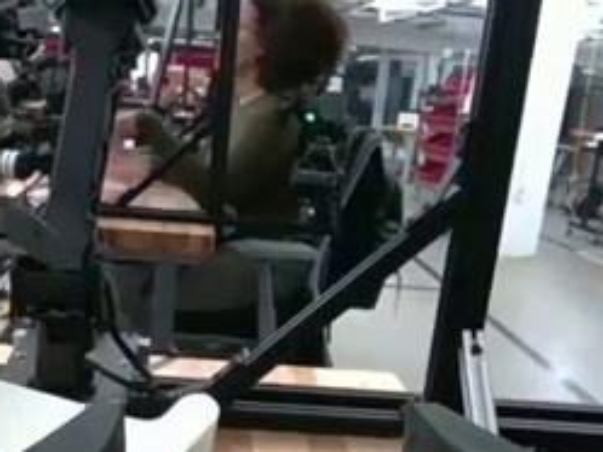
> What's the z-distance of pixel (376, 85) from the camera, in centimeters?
Approx. 499.0 centimeters
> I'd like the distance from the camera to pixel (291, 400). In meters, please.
Approx. 0.773 meters
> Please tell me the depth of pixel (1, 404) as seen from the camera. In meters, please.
Approx. 0.414 meters
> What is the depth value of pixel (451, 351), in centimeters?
Approx. 74.3 centimeters
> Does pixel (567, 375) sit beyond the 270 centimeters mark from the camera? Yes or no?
Yes
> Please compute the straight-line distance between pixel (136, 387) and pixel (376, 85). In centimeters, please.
Approx. 442.2 centimeters
